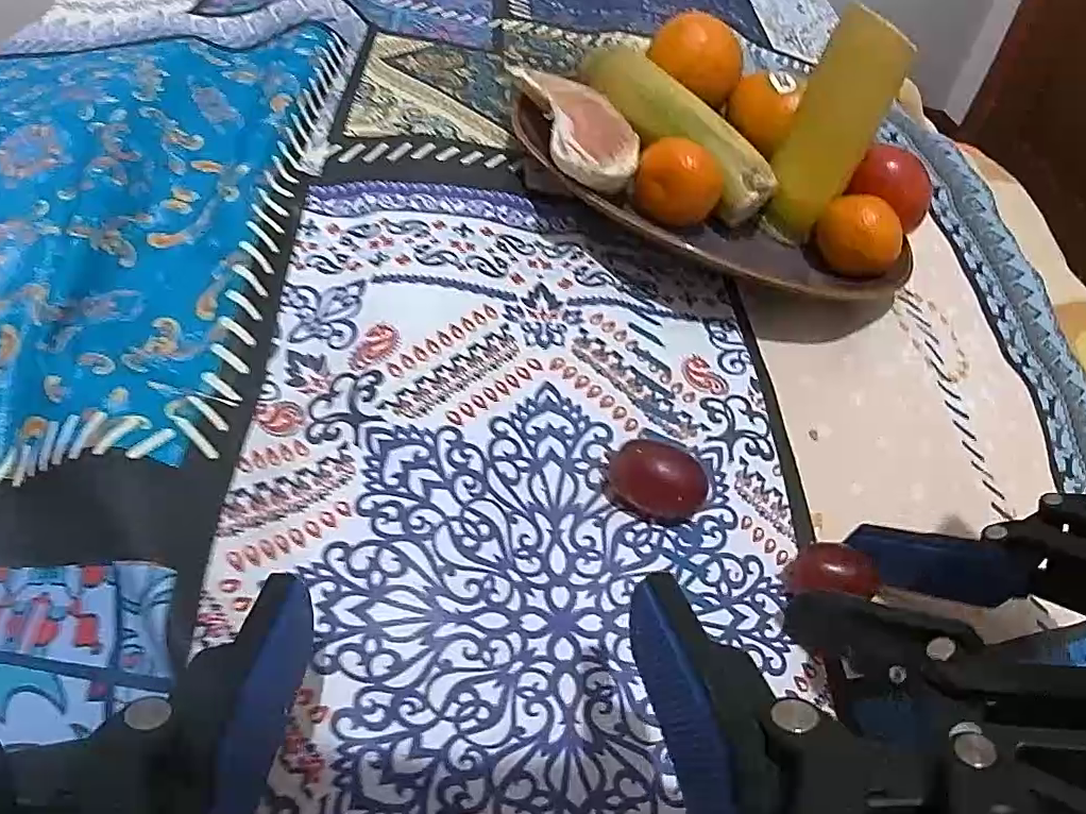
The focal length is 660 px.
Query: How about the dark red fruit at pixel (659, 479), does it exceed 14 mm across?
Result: yes
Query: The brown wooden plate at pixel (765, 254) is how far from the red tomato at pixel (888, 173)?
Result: 76 mm
